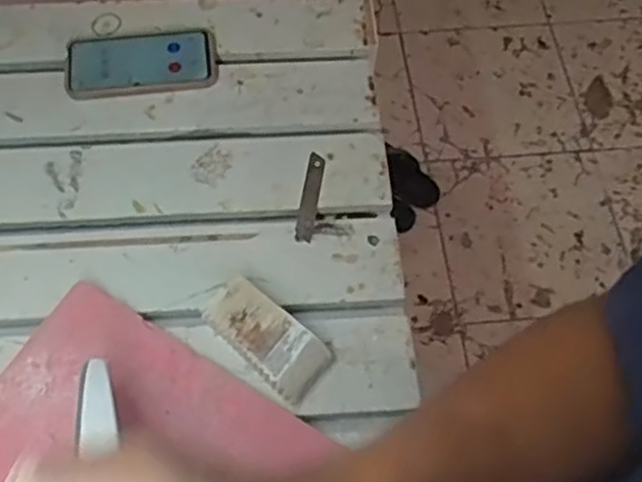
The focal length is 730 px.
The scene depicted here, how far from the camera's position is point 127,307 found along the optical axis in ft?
2.21

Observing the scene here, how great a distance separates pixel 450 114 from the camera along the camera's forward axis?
174.6cm

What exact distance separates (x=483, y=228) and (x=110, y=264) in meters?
1.10

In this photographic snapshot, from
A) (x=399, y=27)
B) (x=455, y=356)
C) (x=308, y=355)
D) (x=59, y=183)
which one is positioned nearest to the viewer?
(x=308, y=355)

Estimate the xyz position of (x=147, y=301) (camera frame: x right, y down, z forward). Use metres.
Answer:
(-0.163, 0.057, 0.679)

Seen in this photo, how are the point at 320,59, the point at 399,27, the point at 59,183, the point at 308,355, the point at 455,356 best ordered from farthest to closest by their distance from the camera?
the point at 399,27 > the point at 455,356 > the point at 320,59 > the point at 59,183 > the point at 308,355

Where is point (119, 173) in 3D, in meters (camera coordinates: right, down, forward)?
(-0.210, -0.070, 0.747)

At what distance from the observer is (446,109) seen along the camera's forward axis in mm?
1751

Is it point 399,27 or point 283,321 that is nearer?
point 283,321

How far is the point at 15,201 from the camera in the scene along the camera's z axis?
72.4cm

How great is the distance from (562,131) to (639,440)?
1.49 meters

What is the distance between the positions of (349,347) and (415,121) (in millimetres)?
1141

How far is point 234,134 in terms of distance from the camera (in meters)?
0.77

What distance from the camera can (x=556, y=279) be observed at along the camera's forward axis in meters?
1.58

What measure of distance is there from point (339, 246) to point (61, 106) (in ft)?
1.12

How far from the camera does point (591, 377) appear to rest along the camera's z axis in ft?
1.25

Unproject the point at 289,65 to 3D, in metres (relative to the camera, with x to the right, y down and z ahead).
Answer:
(-0.036, -0.200, 0.819)

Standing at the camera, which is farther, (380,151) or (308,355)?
(380,151)

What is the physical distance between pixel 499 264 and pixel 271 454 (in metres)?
1.08

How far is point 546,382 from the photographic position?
1.260 feet

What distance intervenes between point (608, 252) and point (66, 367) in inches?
50.92

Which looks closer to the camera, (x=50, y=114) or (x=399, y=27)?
(x=50, y=114)

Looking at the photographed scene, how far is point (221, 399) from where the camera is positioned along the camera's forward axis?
633mm
